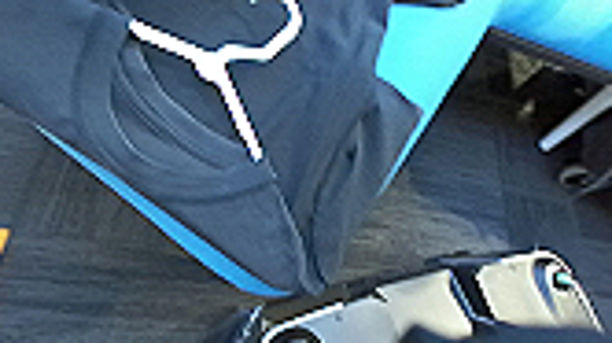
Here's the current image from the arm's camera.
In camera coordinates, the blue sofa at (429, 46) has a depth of 44.9 cm.
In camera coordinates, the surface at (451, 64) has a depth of 47.3 cm.
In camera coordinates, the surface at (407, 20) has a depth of 44.6 cm.
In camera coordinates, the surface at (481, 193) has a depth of 105.8 cm.
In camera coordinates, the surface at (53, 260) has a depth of 65.2 cm.
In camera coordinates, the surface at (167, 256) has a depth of 72.1 cm.
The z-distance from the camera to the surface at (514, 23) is 65.7 cm.
